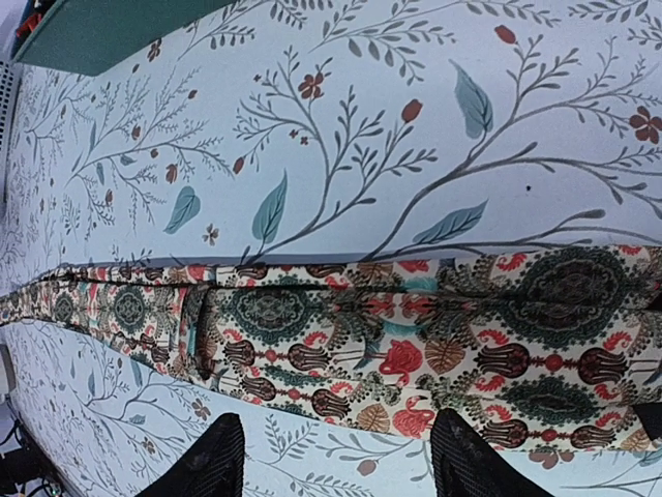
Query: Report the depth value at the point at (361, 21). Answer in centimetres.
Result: 13.4 cm
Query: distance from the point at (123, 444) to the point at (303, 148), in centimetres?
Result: 28.0 cm
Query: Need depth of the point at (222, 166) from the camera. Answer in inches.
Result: 6.6 in
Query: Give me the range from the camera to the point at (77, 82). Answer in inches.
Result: 10.3 in
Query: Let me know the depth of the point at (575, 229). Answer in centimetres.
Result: 10.1 cm
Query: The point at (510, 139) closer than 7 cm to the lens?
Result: no
